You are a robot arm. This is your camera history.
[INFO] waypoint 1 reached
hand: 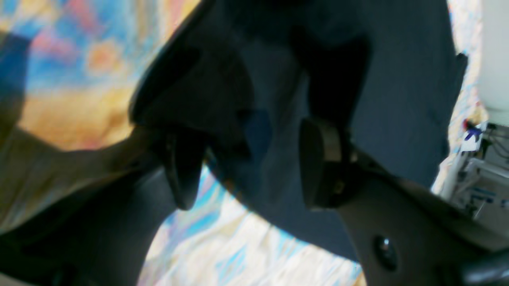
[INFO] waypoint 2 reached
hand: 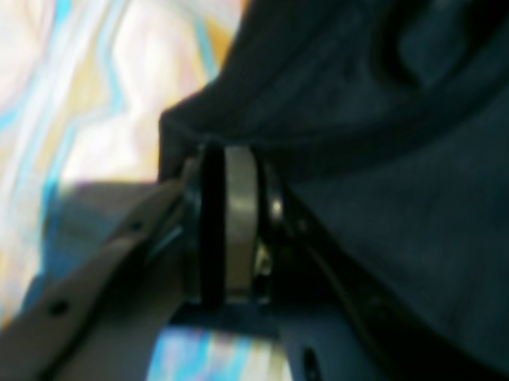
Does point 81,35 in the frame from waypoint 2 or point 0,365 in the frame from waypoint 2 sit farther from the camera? point 81,35 in the frame from waypoint 2
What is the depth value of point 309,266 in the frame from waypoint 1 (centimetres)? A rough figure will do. about 21 centimeters
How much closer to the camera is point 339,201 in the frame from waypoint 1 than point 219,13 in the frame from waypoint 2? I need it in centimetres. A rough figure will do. 3 centimeters
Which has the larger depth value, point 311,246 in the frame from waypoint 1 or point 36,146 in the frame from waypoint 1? point 311,246 in the frame from waypoint 1
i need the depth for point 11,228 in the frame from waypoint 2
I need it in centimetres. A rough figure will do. about 10 centimeters
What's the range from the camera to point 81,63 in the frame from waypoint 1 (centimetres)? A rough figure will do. about 8 centimeters
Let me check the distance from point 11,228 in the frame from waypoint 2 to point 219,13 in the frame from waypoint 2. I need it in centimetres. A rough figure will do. about 9 centimeters
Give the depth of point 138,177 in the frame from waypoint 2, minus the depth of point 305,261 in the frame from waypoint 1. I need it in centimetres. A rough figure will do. -10 centimeters
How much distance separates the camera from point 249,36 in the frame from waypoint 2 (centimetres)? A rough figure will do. about 12 centimeters
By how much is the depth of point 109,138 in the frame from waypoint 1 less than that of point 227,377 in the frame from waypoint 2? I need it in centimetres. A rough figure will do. 4 centimeters
